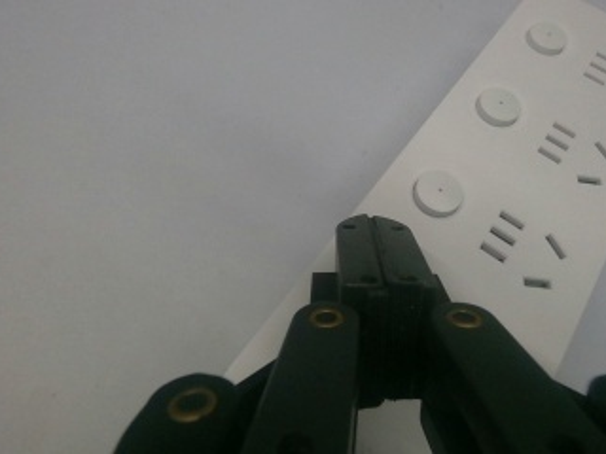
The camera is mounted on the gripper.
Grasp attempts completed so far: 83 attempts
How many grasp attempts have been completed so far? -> 83 attempts
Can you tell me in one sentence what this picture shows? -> A black robotic gripper with closed jaws is held over a white power strip with round buttons and socket slots, lying on a plain pale surface.
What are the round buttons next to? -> The socket slots
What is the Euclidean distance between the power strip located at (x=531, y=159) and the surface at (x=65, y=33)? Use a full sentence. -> The vector from the power strip located at (x=531, y=159) to the surface at (x=65, y=33) has a length of 7.9 inches.
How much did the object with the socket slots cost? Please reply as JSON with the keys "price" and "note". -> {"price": null, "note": "The price can't be told from the photo."}
